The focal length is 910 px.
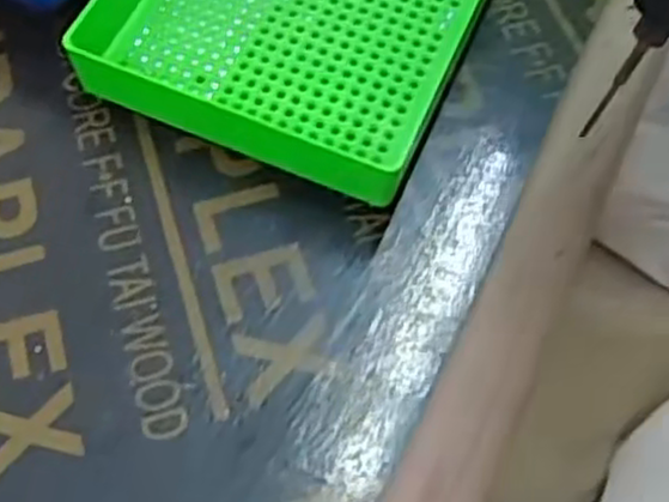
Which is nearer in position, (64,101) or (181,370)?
(181,370)

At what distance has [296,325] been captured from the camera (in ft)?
1.144

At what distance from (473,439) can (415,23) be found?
0.594 feet

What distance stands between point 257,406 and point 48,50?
0.194 metres

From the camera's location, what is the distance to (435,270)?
0.361 meters

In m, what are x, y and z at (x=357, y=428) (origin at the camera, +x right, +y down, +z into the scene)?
(0.007, 0.063, 0.331)

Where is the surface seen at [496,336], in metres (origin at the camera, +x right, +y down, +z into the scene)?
(0.059, 0.031, 0.348)

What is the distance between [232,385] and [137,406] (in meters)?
0.036

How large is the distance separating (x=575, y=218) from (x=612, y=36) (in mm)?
92

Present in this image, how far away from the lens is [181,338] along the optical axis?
34.2 centimetres

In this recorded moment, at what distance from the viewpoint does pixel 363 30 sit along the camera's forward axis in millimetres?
397

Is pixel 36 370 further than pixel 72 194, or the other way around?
pixel 72 194

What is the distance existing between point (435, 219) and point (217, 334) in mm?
99

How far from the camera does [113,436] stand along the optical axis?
326 millimetres

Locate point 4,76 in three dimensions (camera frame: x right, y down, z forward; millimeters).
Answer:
(-149, -79, 393)

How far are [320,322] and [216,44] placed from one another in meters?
0.133

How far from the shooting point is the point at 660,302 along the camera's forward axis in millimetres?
1175

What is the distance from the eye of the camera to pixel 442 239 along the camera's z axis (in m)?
0.368

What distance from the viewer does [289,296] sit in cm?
35.4

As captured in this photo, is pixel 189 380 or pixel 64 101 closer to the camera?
pixel 189 380

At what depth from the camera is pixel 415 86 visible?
0.385m
